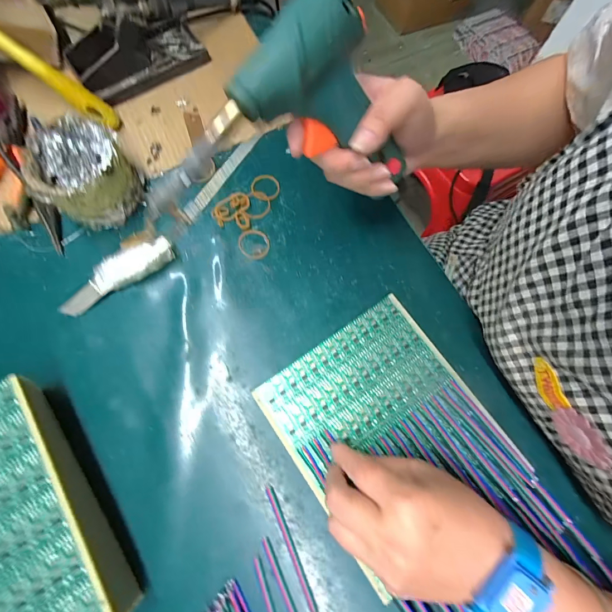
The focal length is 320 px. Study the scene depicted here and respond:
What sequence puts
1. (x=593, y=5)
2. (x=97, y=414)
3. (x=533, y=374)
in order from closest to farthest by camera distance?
(x=533, y=374), (x=97, y=414), (x=593, y=5)

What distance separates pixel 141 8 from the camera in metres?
0.34

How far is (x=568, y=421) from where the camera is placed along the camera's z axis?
213 millimetres

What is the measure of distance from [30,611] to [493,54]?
200.9 cm

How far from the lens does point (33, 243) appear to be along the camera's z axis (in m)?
0.33

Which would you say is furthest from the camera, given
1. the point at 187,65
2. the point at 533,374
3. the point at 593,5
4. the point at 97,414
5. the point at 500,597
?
the point at 593,5

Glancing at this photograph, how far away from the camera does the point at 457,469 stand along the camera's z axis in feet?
0.90

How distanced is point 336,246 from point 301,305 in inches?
2.99

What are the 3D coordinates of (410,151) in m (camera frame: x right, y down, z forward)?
(0.090, -0.133, 0.275)

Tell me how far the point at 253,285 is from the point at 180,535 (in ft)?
0.74

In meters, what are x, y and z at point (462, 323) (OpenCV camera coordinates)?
(0.155, 0.017, 0.317)

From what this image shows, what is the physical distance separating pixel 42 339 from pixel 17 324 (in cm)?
2.9

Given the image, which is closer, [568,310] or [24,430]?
[568,310]

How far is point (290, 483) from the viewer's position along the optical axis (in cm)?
27.3

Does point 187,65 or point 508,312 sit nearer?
point 508,312

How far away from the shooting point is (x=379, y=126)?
8.88 inches

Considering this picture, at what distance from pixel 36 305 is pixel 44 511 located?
0.18 metres

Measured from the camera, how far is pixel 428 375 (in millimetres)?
297

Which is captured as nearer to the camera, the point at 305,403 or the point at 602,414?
the point at 602,414

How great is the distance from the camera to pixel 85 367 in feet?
0.98

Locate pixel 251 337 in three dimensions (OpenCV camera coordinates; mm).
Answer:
(-53, 30, 309)

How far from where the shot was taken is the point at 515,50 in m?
1.37

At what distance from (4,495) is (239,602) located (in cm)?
18.9
